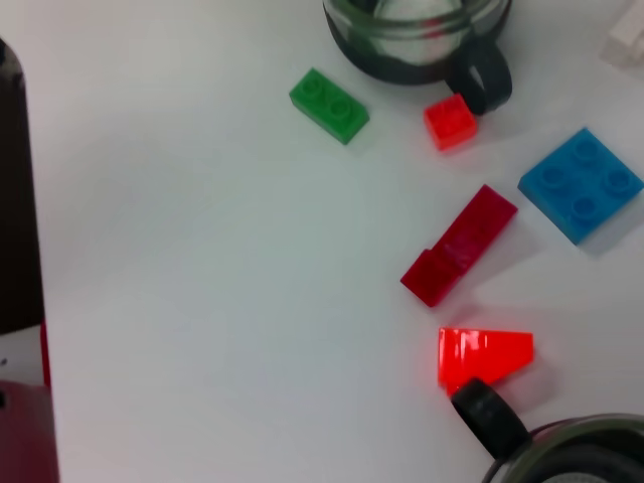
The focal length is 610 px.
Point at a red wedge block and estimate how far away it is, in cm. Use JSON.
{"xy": [488, 356], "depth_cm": 21.6}
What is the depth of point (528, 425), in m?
0.22
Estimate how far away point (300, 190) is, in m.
0.26
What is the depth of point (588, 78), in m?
0.25
